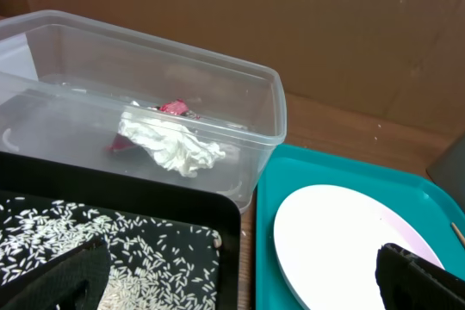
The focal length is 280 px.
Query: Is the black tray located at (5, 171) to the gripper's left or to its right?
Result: left
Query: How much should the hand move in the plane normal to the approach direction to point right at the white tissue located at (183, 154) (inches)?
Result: 2.3 in left / 1.8 in down
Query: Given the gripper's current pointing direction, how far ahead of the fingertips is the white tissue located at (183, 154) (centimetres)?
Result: around 17.4 cm
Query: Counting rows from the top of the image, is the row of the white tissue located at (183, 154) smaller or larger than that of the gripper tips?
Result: smaller
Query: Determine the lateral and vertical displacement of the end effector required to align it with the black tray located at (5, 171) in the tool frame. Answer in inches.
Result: 8.4 in left / 2.0 in down
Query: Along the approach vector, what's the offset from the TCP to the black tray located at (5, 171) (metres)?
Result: around 0.144 m
